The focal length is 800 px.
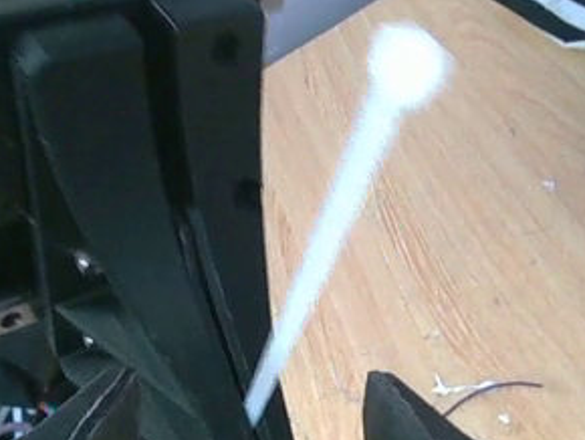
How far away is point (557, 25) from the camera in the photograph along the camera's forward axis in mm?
619

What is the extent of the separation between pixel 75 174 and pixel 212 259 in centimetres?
3.5

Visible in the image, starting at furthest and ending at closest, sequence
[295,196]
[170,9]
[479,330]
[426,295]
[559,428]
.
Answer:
1. [295,196]
2. [426,295]
3. [479,330]
4. [559,428]
5. [170,9]

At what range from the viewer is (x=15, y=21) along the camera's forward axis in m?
0.146

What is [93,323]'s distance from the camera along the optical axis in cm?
19.2

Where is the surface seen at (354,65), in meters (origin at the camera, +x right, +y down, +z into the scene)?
(0.053, -0.134, 0.711)

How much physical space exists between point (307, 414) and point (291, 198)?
0.635 ft

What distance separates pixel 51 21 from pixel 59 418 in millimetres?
77

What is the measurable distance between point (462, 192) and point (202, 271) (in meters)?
0.425

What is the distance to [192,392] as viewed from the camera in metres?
0.170

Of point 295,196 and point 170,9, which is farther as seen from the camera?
point 295,196

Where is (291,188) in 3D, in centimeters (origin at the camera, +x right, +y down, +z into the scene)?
(-0.1, -2.5, 65.3)

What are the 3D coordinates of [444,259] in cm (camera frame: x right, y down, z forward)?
(10.4, 2.8, 54.7)

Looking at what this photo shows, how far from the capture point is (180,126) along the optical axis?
164 mm

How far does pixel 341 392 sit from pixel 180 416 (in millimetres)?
349

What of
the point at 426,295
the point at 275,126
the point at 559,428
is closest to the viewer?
the point at 559,428

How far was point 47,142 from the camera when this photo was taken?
0.494 ft

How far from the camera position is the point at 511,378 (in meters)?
0.474

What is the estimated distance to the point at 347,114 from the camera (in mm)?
677

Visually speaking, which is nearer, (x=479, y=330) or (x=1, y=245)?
(x=1, y=245)

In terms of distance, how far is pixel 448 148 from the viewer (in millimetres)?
605

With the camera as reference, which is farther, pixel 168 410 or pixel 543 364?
pixel 543 364
